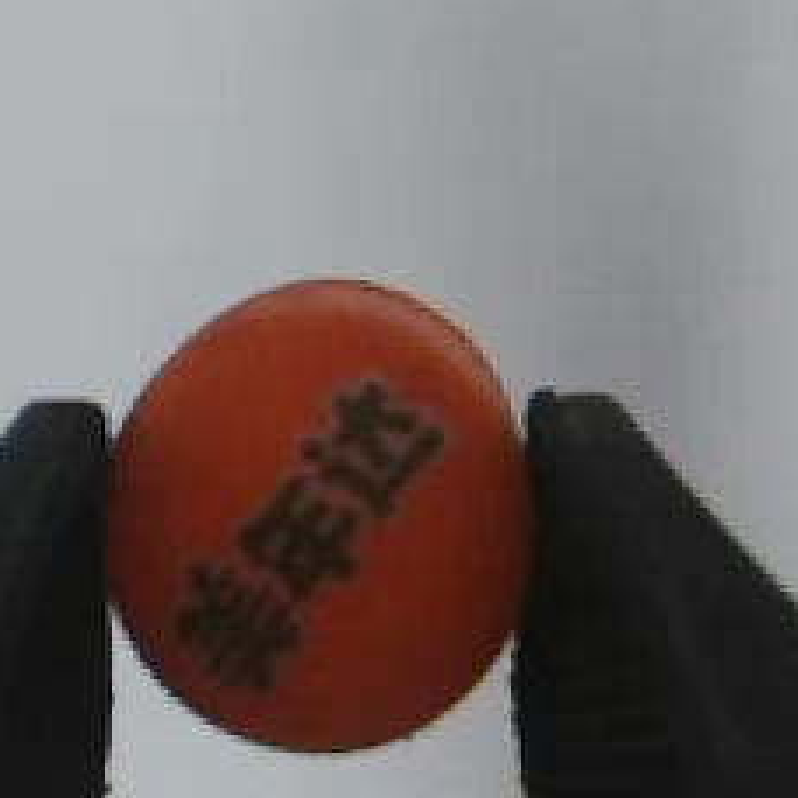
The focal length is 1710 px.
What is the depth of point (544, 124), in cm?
44.3
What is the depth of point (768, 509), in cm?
43.0
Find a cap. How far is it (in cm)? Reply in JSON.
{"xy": [316, 512], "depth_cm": 11.0}
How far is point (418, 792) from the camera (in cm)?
41.9
